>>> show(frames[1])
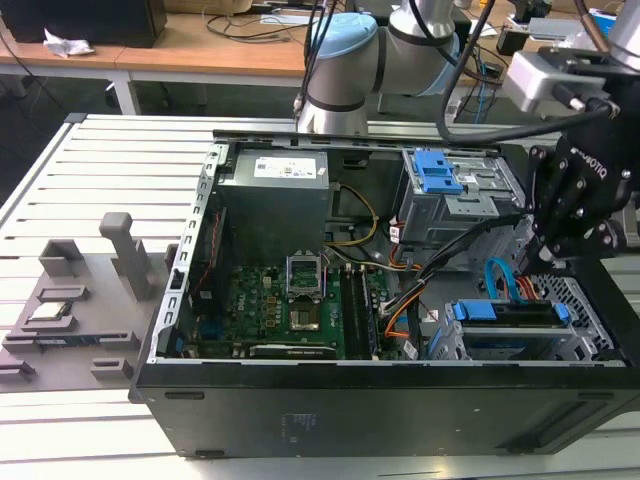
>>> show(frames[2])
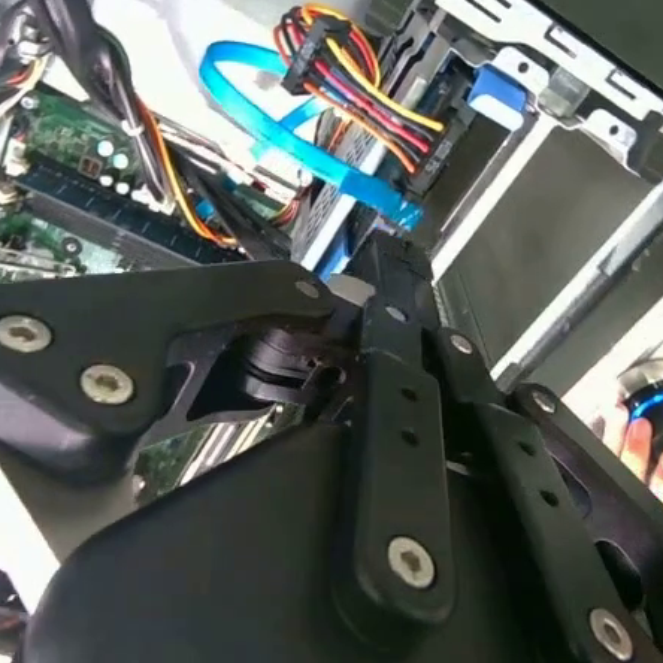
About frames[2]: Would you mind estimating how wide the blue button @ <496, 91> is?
1.6cm.
